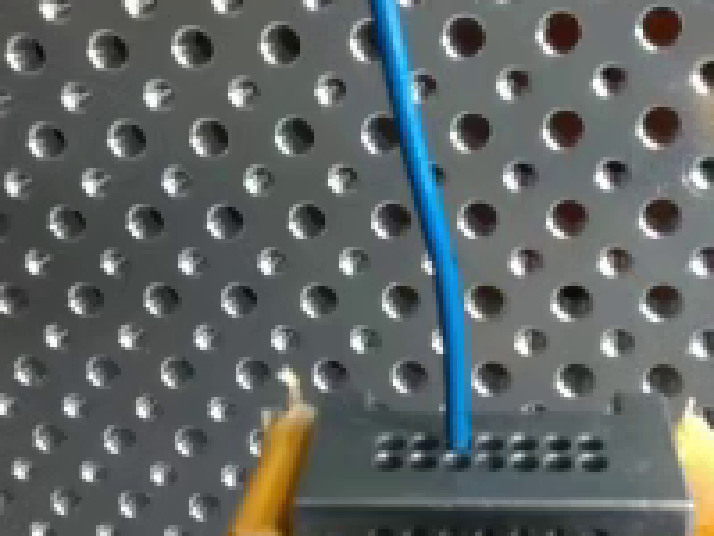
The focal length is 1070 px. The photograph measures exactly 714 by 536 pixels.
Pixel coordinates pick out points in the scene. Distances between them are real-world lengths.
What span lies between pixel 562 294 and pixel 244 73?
86mm

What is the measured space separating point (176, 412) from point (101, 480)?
3.4cm

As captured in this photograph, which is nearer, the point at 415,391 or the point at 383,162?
the point at 383,162

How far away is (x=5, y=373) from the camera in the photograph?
0.954 ft

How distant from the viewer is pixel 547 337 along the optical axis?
0.802 feet

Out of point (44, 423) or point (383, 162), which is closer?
point (383, 162)

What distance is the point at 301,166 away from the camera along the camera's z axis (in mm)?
245

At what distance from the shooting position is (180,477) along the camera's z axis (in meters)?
0.289

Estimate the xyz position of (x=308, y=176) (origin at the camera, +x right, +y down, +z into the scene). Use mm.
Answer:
(-11, -21, 246)

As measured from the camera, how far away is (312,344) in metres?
0.263

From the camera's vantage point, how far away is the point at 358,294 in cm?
25.4

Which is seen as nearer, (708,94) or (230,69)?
(708,94)

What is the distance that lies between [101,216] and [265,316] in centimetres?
4.5

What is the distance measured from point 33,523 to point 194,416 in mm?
65

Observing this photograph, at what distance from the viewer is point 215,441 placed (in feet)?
0.923

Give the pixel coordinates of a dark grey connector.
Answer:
[490, 469]

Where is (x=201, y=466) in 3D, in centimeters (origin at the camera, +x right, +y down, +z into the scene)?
(-4.0, 5.2, 28.6)

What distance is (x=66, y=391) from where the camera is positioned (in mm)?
288
